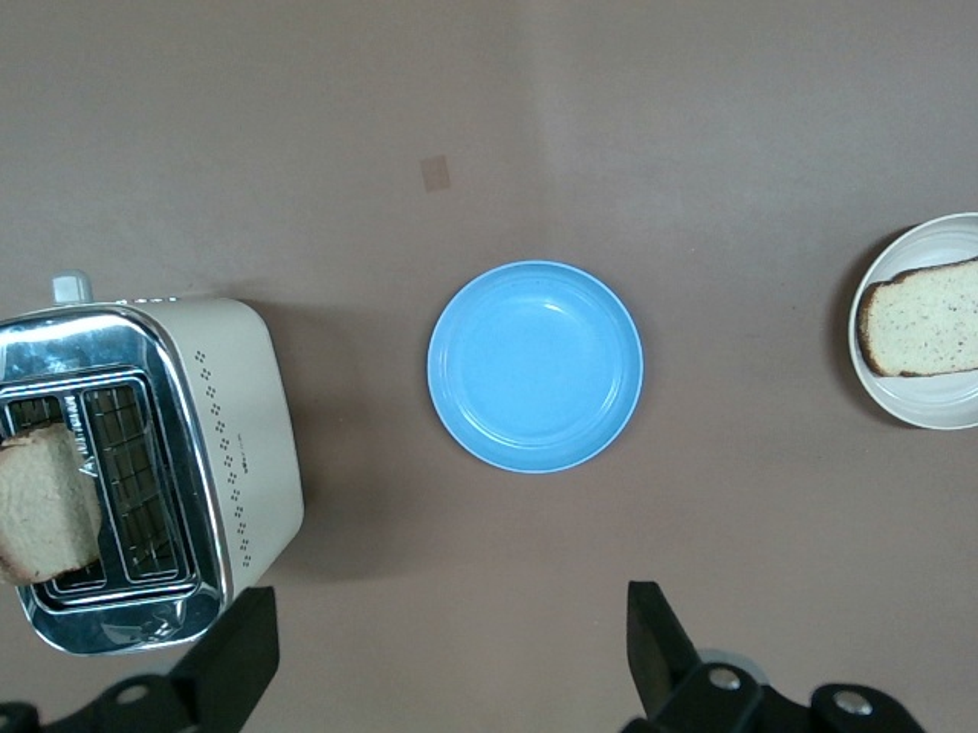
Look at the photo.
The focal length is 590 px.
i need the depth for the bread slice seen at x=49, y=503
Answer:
39.2 centimetres
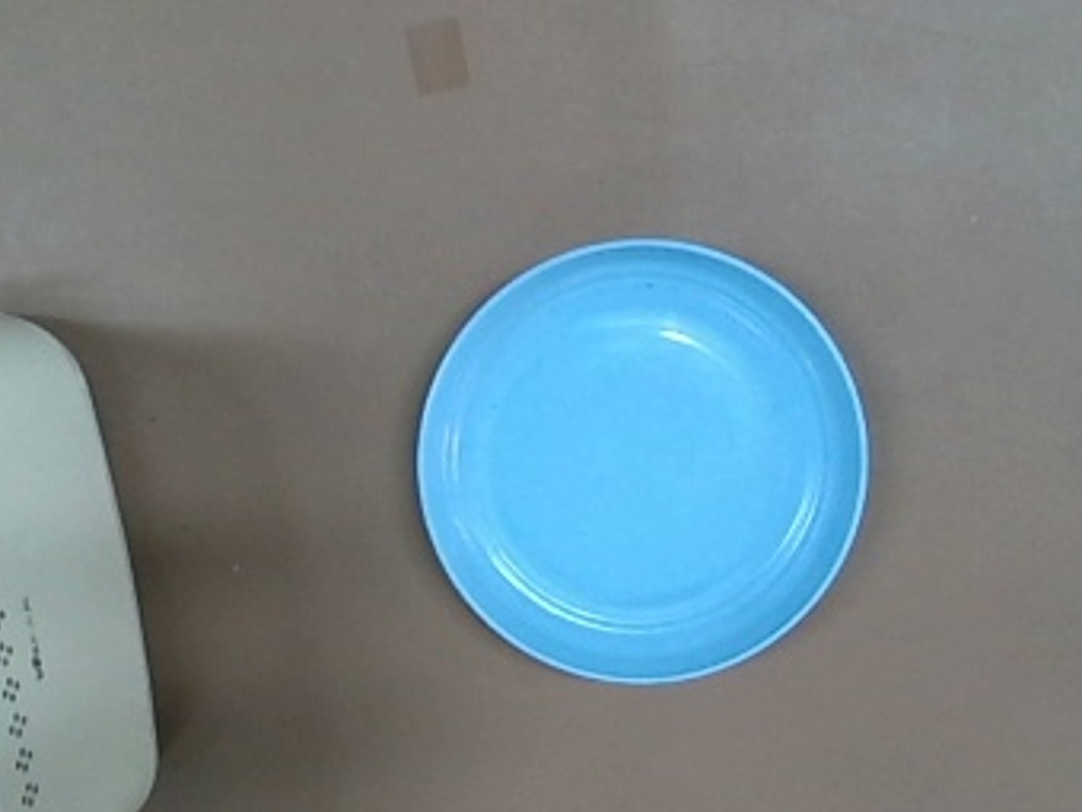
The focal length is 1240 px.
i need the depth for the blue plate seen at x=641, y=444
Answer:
55.8 centimetres
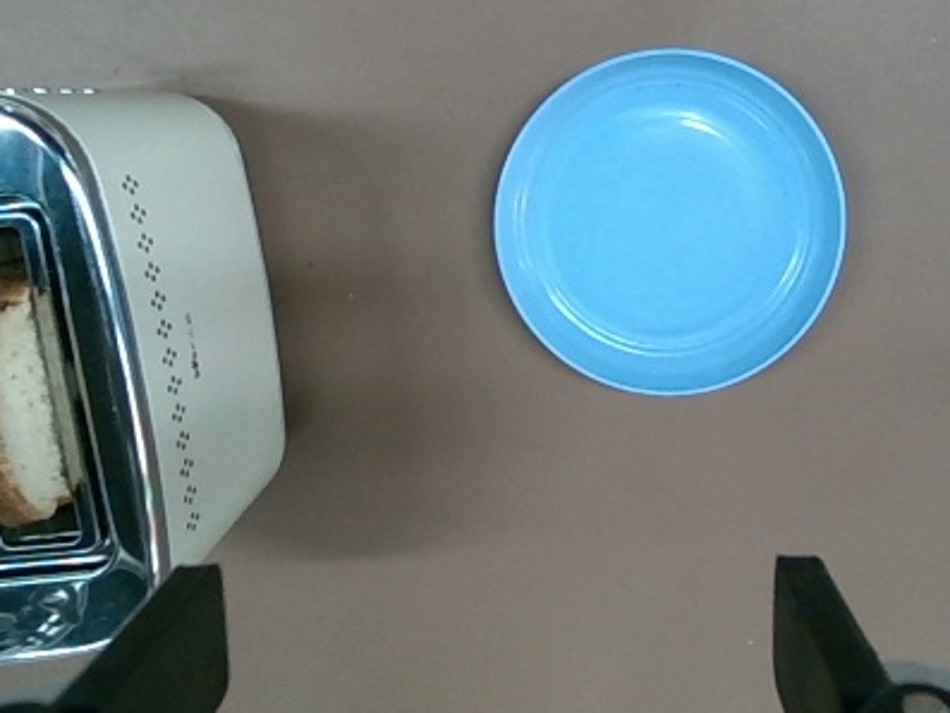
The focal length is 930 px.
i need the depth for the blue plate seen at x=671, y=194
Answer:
53.6 centimetres
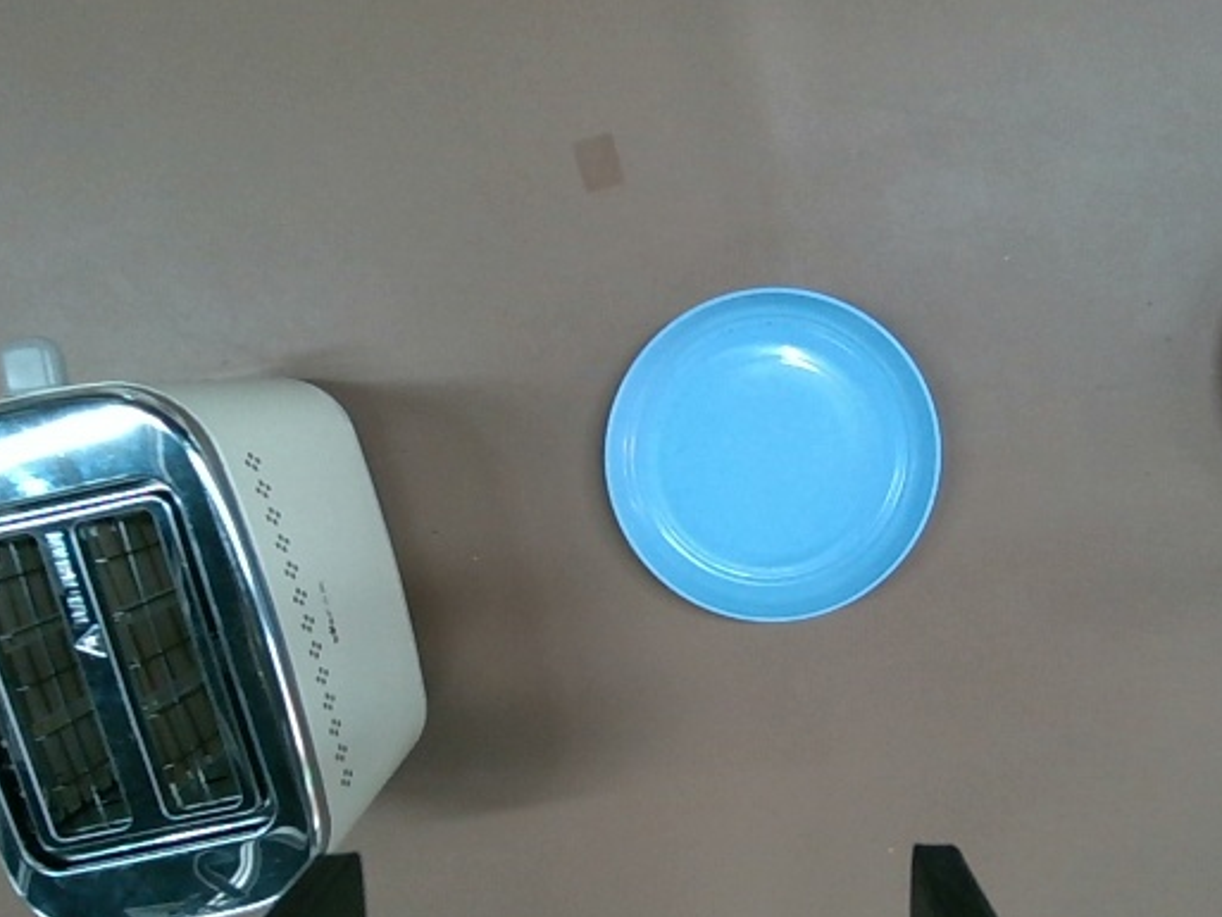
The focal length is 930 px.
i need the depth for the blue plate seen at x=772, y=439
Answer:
55.8 centimetres
